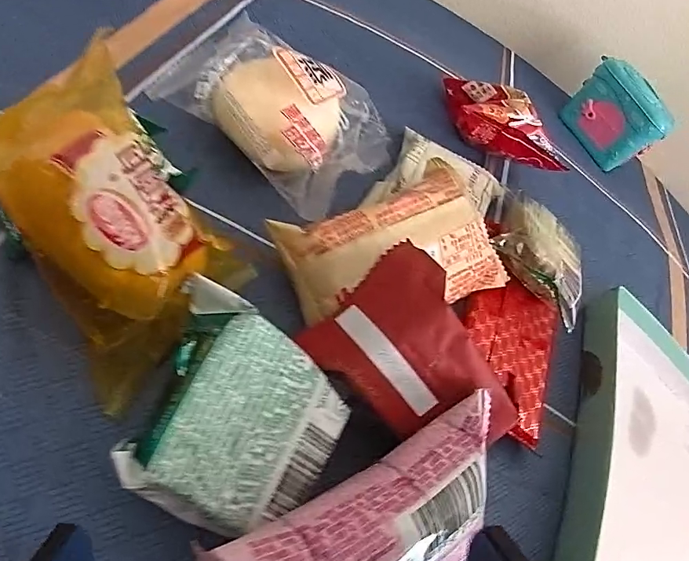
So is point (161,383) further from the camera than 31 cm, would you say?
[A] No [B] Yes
A
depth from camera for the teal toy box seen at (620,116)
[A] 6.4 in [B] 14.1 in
B
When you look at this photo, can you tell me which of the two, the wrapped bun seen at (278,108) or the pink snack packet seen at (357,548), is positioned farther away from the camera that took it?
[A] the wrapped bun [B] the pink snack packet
A
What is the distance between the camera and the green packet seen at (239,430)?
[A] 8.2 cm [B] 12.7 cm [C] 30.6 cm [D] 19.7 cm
B
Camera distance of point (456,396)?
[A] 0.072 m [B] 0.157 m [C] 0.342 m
B
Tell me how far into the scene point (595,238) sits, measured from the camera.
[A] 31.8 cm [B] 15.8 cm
A
